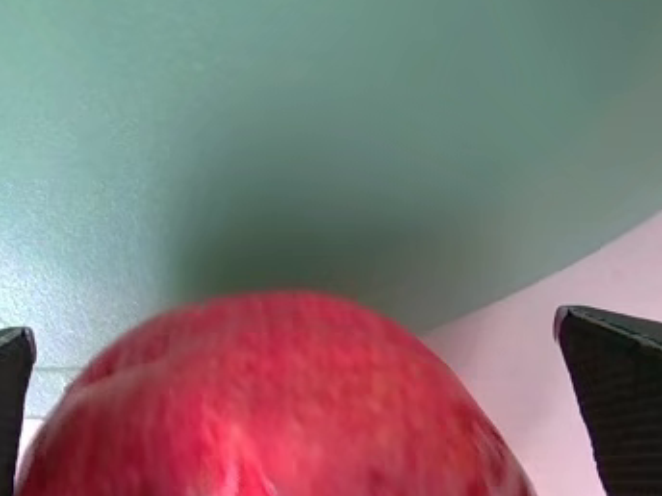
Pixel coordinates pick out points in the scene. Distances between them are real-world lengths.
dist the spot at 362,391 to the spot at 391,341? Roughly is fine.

Approximately 1 cm.

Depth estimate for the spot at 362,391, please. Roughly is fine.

Approximately 8 cm.

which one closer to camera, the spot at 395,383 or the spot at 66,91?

The spot at 395,383.

